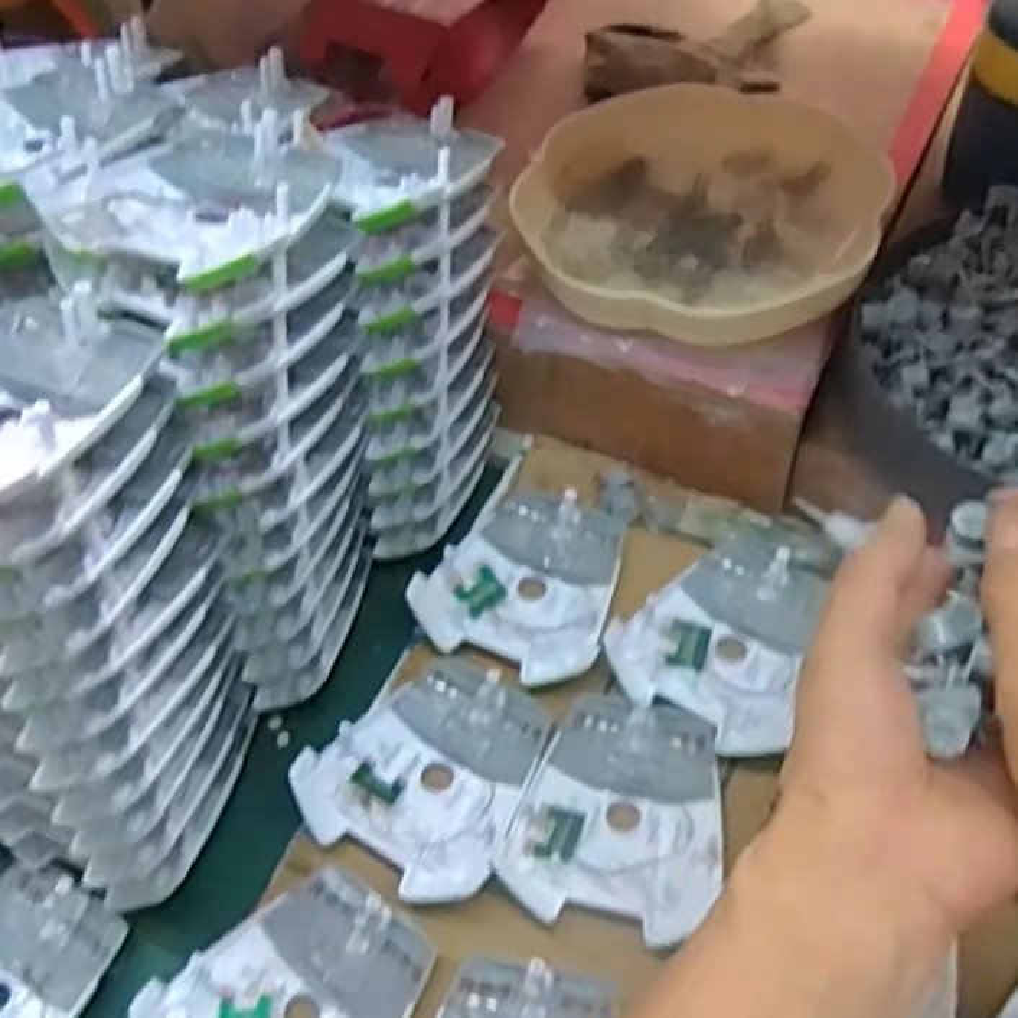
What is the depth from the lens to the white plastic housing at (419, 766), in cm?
50.8
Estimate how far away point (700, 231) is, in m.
0.593
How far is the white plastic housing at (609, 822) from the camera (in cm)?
49.5
